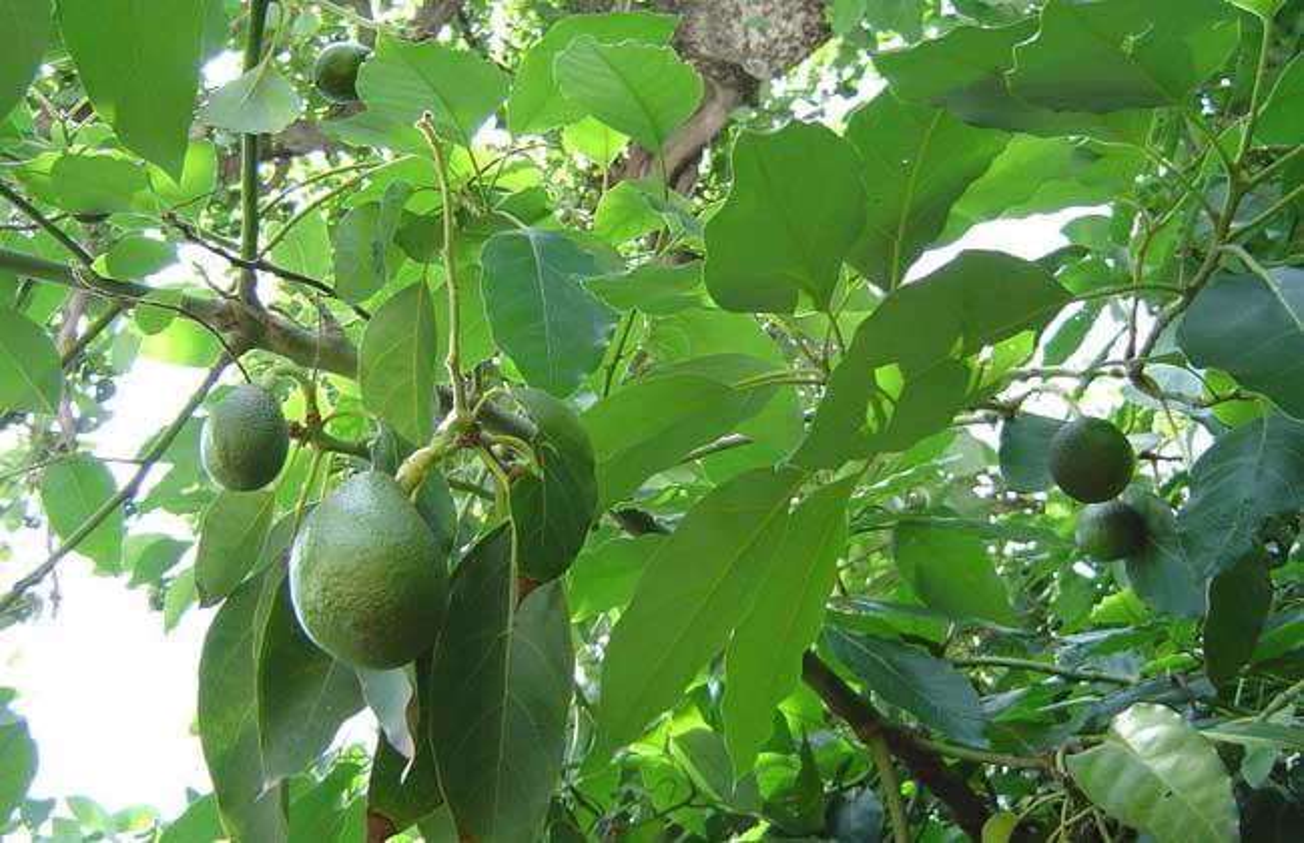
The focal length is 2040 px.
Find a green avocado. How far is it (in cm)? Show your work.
Location: (368, 575)
Endpoints: (354, 476), (384, 669)
Apparent size = √((384 - 354)² + (669 - 476)²) = 195 px
Physical size ≈ 8.4 cm
Distance from the camera = focal length × physical size / apparent size = 2040 × 8.4 / 195 = 87.9 cm
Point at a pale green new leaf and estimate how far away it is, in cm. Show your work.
Location: (691, 599)
Endpoints: (592, 753), (779, 468)
Apparent size = √((779 - 592)² + (753 - 468)²) = 341 px
Physical size ≈ 17.1 cm
Distance from the camera = focal length × physical size / apparent size = 2040 × 17.1 / 341 = 102.3 cm
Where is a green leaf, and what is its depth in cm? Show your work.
Location: (783, 621)
Endpoints: (735, 769), (841, 480)
Apparent size = √((841 - 735)² + (769 - 480)²) = 308 px
Physical size ≈ 16.0 cm
Distance from the camera = focal length × physical size / apparent size = 2040 × 16.0 / 308 = 106.0 cm
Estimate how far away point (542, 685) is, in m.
0.941
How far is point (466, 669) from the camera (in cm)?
94.2
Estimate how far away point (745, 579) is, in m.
1.036
